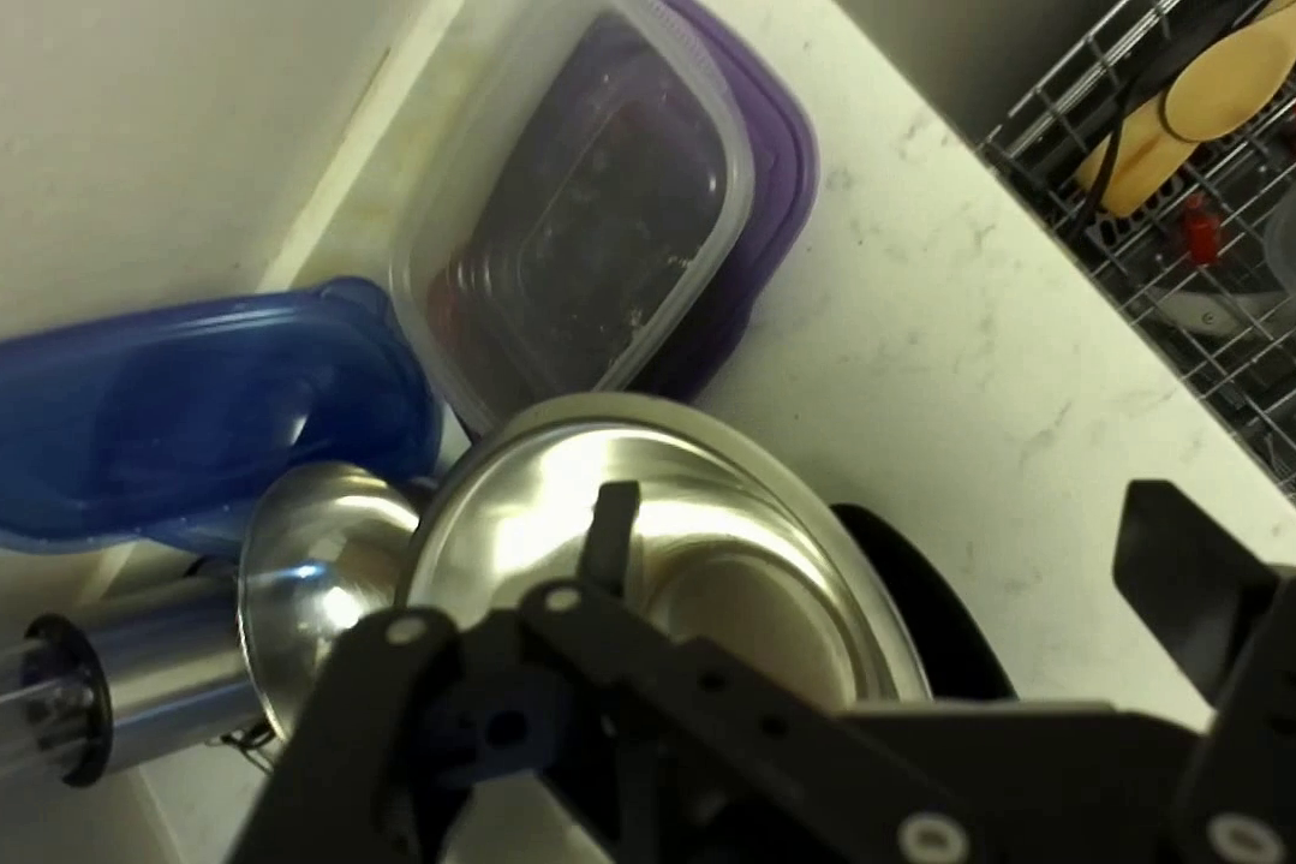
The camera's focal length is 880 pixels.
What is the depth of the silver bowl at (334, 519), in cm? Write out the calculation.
Real size ≈ 14.5 cm
Edge pixels: (245, 656), (382, 479)
Size in the image = √((382 − 245)² + (656 − 479)²) = 224 px
Depth = focal length × real size ÷ size in the image = 880 × 14.5 ÷ 224 = 57.0 cm
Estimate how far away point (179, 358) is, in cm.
43.4
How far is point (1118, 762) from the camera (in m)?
0.089
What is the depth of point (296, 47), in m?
0.376
